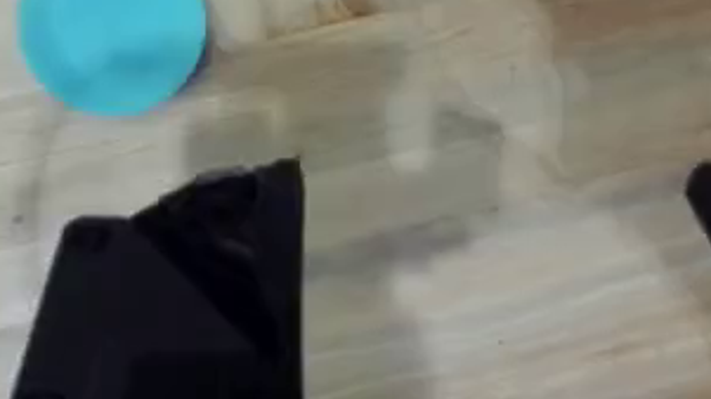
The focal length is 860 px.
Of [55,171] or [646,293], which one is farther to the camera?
[646,293]

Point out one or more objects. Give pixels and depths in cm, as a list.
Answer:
- turquoise plate [114,22]: 52.2 cm

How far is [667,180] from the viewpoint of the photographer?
0.58 metres

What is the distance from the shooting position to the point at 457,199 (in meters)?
0.56

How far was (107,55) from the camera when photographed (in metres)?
0.52

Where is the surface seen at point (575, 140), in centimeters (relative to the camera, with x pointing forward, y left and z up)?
(57.2, -14.3, 3.9)

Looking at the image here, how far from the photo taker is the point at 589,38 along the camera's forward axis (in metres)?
0.57

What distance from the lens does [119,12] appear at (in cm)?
52.2

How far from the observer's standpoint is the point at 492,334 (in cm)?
57.7

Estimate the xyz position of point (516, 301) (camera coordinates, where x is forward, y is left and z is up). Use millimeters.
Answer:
(577, -104, -65)

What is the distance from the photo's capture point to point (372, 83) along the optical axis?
1.808 ft

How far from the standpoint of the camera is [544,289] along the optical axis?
578mm

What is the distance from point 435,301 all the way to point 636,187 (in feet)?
0.50

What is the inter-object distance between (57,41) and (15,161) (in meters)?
0.08

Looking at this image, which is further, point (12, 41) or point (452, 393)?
point (452, 393)

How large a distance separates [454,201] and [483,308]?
7.2 centimetres

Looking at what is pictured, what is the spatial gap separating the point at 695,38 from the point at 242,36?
0.30 m

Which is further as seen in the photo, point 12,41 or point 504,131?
point 504,131
